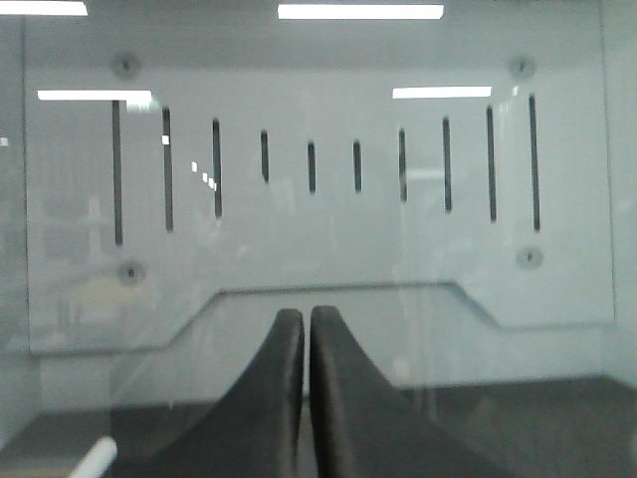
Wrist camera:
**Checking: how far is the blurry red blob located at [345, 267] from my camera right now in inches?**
not in this picture

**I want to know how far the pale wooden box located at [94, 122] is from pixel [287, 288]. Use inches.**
not found

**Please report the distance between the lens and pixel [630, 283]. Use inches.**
approx. 41.4 inches

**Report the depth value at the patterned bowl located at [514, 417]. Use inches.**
not in the image

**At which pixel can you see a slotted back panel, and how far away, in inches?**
[318, 198], 40.6 inches

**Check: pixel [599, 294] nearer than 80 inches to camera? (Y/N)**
Y

